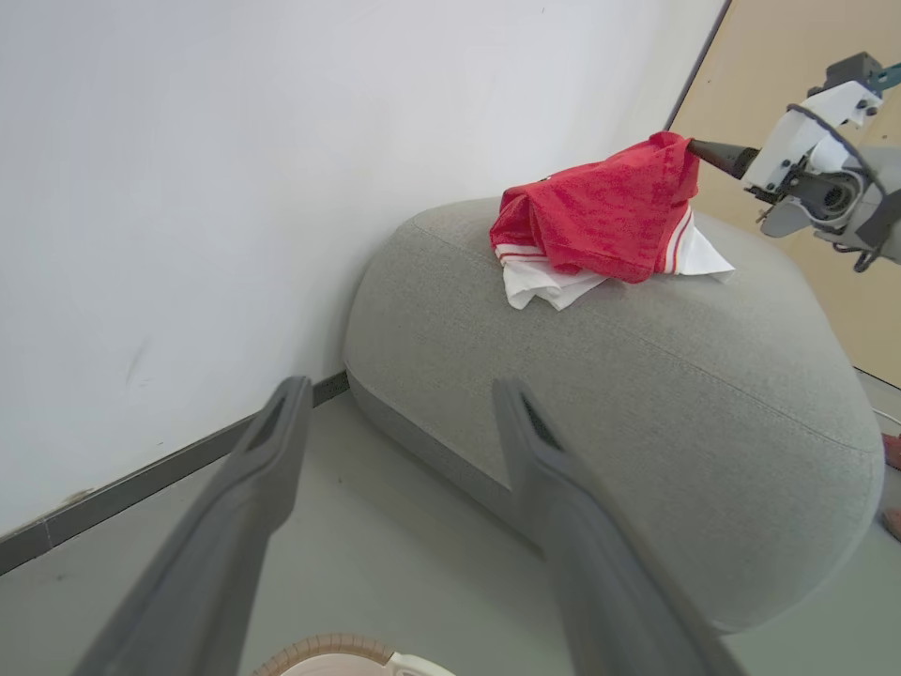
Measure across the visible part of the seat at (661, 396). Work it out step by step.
True size ≈ 54.2 cm
Edges: (376, 252), (877, 505)
Size in pixels = √((877 − 376)² + (505 − 252)²) = 561 px
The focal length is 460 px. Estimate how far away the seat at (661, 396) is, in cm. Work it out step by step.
Depth = focal length × true size ÷ size in pixels = 460 × 54.2 ÷ 561 = 44.4 cm
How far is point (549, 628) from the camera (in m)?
0.517
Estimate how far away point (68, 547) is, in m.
0.450
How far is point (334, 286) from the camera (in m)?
0.611
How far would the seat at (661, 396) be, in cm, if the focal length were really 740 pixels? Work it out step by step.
Depth = focal length × true size ÷ size in pixels = 740 × 54.2 ÷ 561 = 71.5 cm
